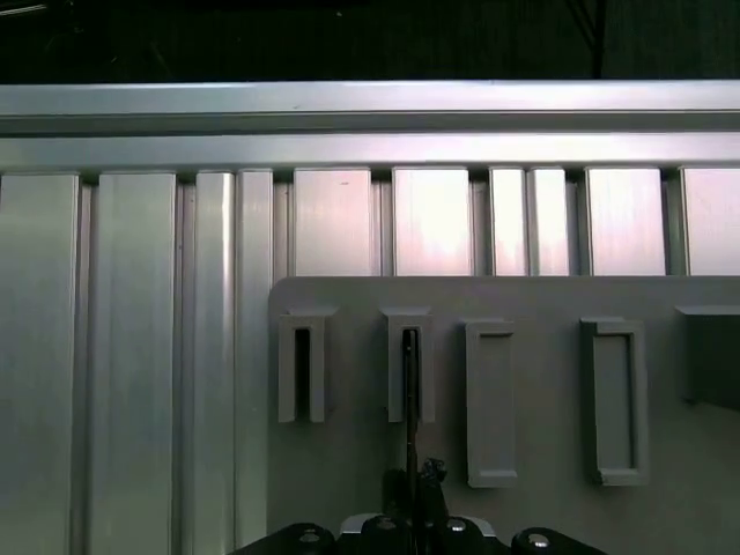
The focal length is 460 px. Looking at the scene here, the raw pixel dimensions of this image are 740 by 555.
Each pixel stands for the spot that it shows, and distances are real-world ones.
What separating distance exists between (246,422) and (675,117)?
0.697ft

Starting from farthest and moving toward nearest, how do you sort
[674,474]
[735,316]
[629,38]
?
[629,38] > [674,474] > [735,316]

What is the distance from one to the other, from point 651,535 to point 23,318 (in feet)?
0.84

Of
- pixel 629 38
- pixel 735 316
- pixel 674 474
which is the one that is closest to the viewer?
pixel 735 316

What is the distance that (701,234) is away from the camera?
0.18m

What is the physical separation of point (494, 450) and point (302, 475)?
7.1 centimetres

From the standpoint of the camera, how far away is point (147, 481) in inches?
6.86

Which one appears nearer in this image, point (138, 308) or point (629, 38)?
point (138, 308)

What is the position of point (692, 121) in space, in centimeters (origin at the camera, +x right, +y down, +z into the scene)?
(13.4, -6.7, 18.7)

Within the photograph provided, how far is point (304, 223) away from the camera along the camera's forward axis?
0.594 ft

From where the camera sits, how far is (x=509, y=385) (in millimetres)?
165

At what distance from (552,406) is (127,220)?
180 millimetres

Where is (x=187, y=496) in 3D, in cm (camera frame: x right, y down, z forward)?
(-7.0, 8.2, 17.6)

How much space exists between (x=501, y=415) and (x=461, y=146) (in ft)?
0.34

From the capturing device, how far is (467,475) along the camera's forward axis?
162mm

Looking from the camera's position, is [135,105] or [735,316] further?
[135,105]

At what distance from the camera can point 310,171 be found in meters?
0.18

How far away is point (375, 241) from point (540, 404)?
8.9cm

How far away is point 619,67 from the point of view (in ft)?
3.29

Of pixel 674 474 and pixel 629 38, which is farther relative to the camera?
pixel 629 38

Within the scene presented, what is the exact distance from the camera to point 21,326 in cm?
17.7

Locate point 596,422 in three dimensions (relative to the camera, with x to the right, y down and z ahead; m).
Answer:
(0.083, 0.050, 0.165)

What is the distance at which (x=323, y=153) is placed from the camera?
0.599 ft
